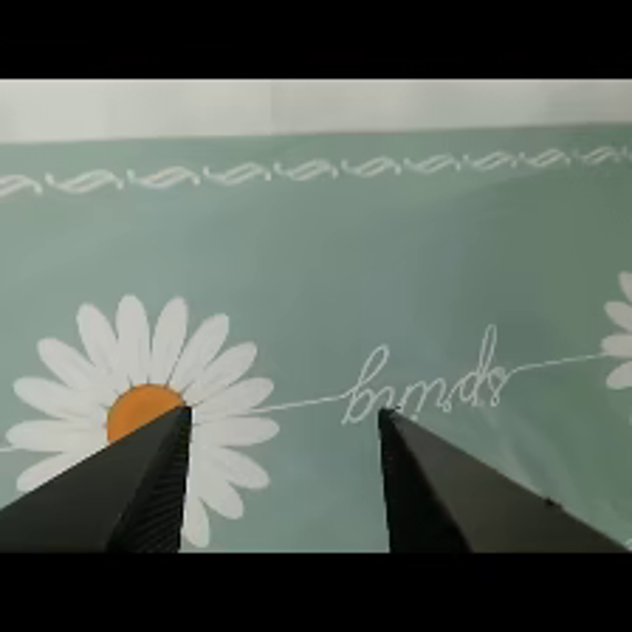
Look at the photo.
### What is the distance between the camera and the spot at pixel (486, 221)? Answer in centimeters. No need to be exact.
~36cm.

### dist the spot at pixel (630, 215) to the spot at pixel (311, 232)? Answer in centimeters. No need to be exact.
~19cm.

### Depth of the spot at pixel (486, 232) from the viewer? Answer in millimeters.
~357mm.

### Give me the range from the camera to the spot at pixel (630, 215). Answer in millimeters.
~385mm.

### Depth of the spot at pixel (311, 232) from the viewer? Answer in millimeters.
~327mm.

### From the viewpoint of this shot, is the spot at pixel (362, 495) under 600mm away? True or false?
True.

